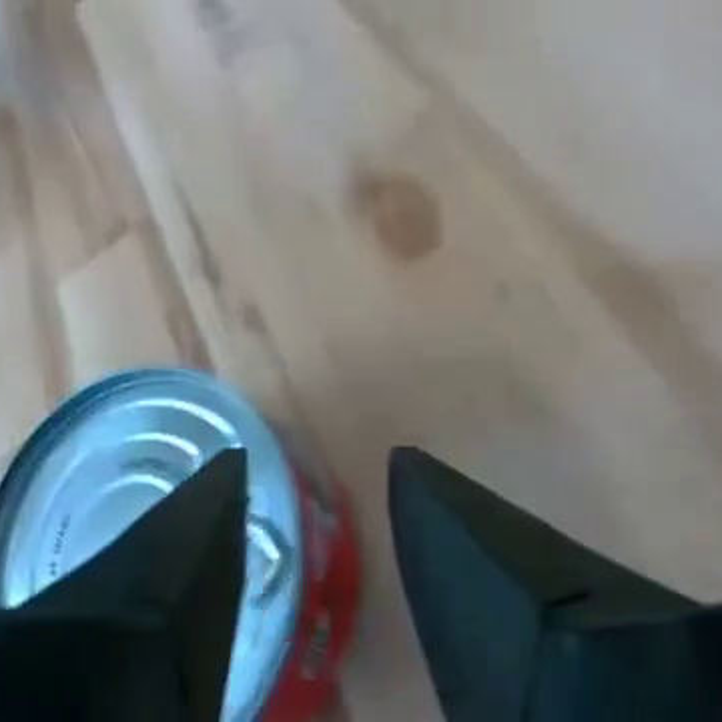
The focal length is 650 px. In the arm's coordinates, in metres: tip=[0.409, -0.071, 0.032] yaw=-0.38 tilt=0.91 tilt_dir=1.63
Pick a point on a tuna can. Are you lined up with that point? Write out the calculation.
Tuna can: pixel (135, 432)
Spot straight below the gripper: (405, 526)
Error right in the picture ≈ -0.046 m
Error up in the picture ≈ 0.018 m
Picture right, in the arm's axes = (cos(yaw), sin(yaw)) = (cos(-0.38), sin(-0.38)) = (0.929, -0.371)
Picture up, in the arm's axes = (-sin(yaw), cos(yaw)) = (0.371, 0.929)
Move = error right × picture right + error up × picture up = -0.046 × (0.929, -0.371) + 0.018 × (0.371, 0.929) = (-0.036, 0.034) m
Goal = tip + move = (0.409, -0.071) + (-0.036, 0.034) = (0.373, -0.037) m
Distance to move = √((-0.036)² + 0.034²) = 0.050 m
Lined up (within 0.02 m)? 0.050 ≥ 0.02, so no
